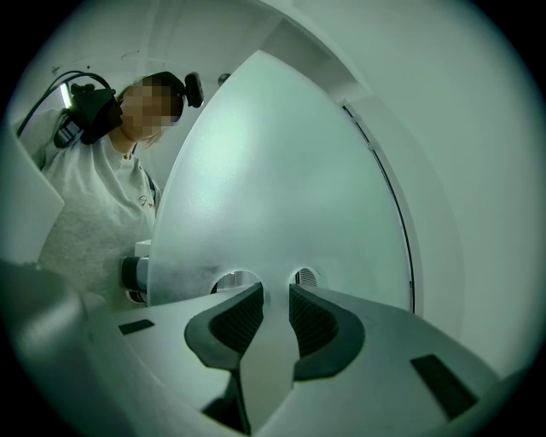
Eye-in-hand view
- point (384, 148) further from lens than point (354, 109)
Write 1 for yes and 0 for no.
- 0
- So how far away from us is point (367, 133) in this picture?
- 641 millimetres
- need distance point (354, 109) to point (384, 148)
- 460 millimetres
